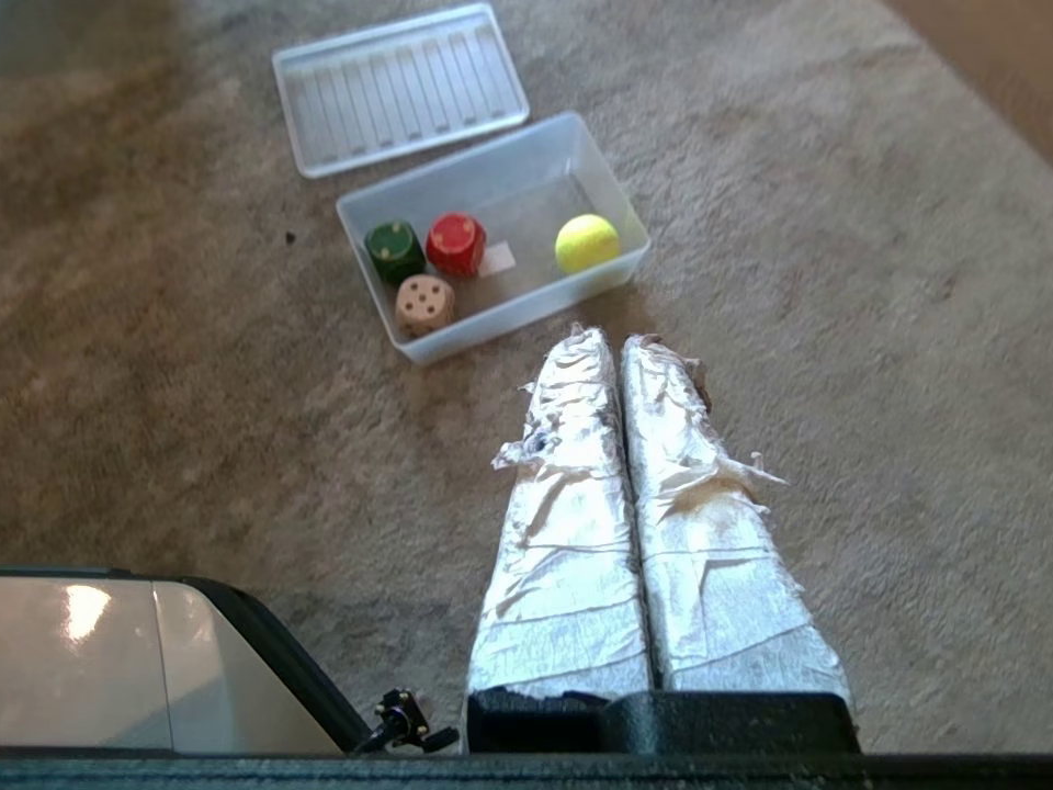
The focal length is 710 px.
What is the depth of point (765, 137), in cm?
82.0
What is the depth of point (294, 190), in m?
0.79
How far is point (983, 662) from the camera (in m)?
0.65
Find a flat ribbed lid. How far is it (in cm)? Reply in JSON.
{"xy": [398, 89], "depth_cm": 83.5}
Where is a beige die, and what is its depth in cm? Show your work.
Position in the image: (425, 305)
Opposite edges: (425, 274), (425, 334)
Span in pixels = 334 - 274 = 60 px
Actual span ≈ 5.9 cm
Distance from the camera = focal length × actual span / span in pixels = 710 × 5.9 / 60 = 69.8 cm
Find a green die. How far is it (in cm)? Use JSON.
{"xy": [392, 249], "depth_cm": 70.5}
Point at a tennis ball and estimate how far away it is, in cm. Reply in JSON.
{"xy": [588, 244], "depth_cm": 70.8}
